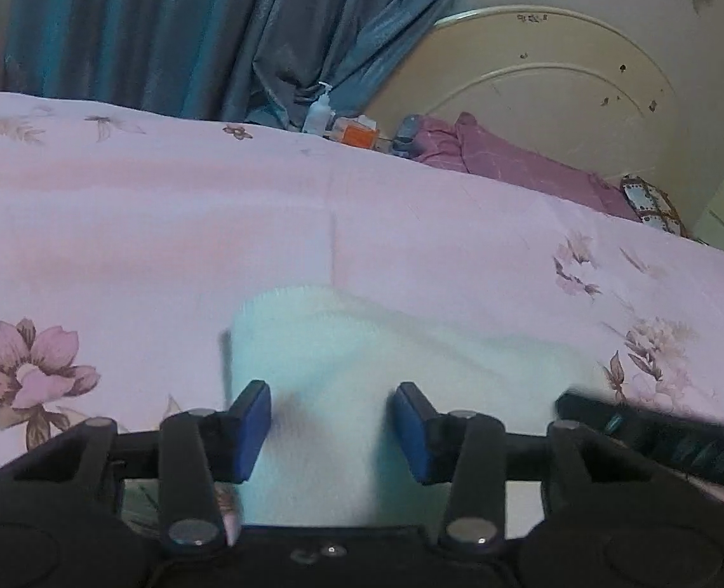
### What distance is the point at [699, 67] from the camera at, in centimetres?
152

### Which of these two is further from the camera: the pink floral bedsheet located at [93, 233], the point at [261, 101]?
point at [261, 101]

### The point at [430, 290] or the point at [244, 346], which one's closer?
point at [244, 346]

